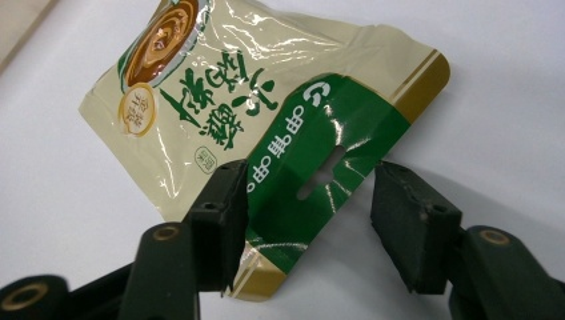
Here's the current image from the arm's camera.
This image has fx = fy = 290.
From where the picture was taken, pixel 240,27 is about 152 mm away.
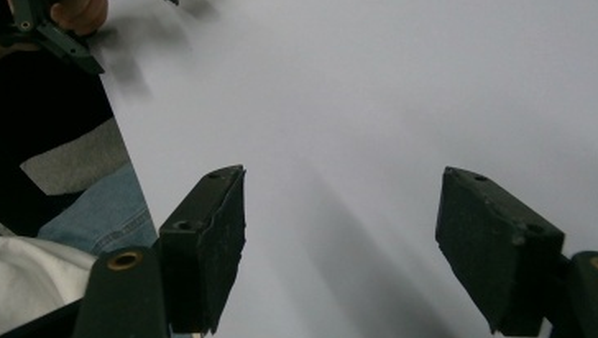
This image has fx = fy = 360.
From where the picture was taken, pixel 237,138 is about 203 mm away.
